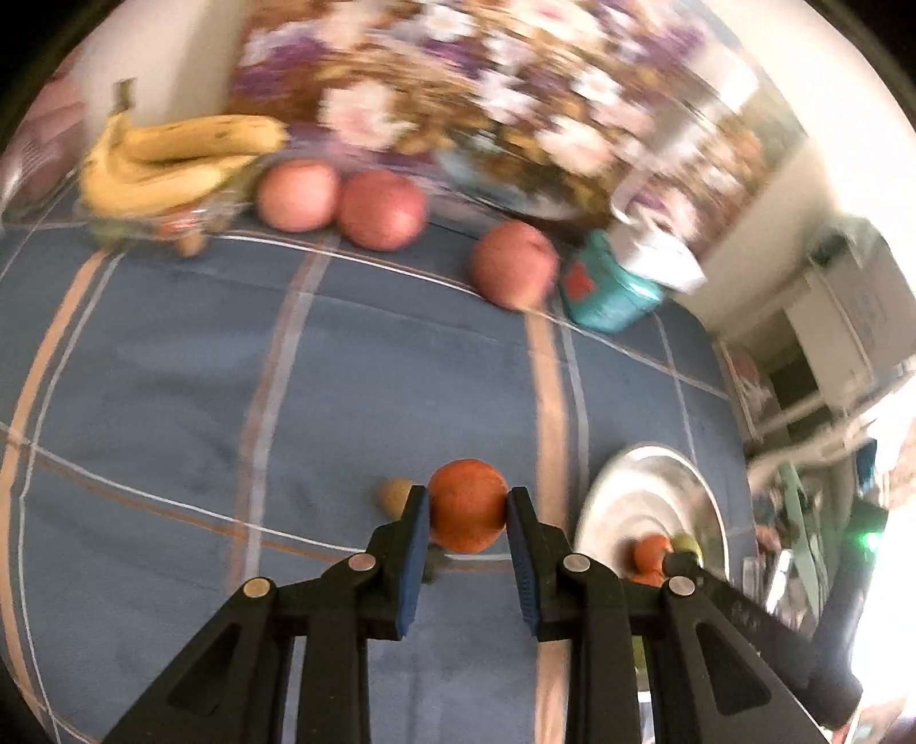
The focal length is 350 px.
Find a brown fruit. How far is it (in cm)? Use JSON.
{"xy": [469, 491], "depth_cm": 11.9}
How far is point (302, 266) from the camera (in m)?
0.237
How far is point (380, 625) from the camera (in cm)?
6.3
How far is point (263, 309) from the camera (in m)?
0.211
